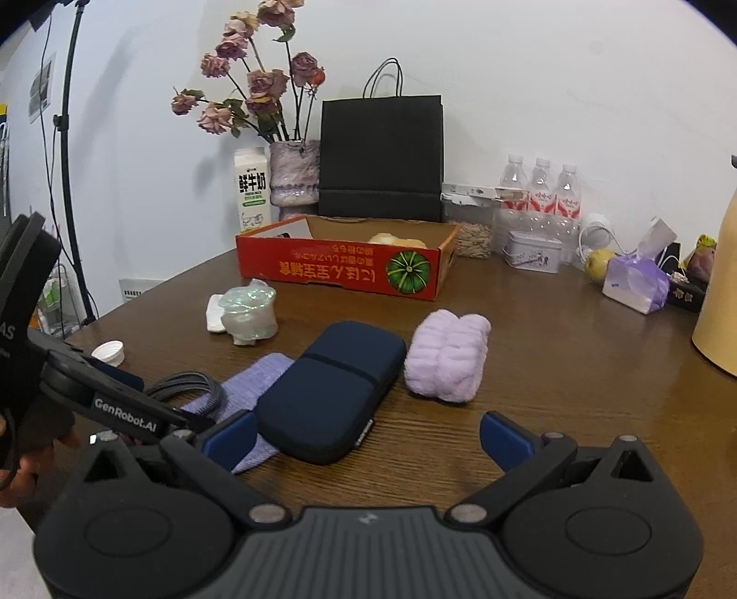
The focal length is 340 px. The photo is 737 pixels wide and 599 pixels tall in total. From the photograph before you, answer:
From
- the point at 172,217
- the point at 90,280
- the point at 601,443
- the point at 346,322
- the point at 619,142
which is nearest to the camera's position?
the point at 601,443

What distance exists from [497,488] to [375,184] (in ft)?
2.180

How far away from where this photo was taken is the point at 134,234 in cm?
100.7

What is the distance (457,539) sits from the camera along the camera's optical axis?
4.8cm

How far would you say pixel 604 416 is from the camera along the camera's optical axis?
0.235 m

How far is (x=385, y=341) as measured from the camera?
0.922 ft

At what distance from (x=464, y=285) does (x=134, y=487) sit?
0.508m

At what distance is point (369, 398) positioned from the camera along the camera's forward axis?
0.234 metres

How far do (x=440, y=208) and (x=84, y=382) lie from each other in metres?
0.627

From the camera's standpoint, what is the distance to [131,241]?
3.359ft

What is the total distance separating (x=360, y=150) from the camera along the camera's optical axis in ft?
2.032

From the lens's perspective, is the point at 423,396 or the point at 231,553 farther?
the point at 423,396

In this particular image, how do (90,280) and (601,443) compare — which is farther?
(90,280)

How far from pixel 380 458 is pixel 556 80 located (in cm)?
81.3

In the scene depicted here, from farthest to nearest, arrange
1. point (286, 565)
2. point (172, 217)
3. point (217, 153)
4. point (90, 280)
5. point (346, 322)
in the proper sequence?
point (90, 280) > point (172, 217) > point (217, 153) > point (346, 322) > point (286, 565)

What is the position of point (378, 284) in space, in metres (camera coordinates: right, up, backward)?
(0.012, 0.066, -0.462)

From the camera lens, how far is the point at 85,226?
1061 mm

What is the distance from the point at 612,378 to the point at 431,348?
0.201 metres

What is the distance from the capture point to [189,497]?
0.179 feet

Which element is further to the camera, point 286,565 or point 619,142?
point 619,142

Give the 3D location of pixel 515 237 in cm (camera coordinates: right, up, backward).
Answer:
(27.6, 18.1, -59.2)

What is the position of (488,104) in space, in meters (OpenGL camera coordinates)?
(0.258, 0.497, -0.595)

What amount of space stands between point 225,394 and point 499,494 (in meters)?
0.243
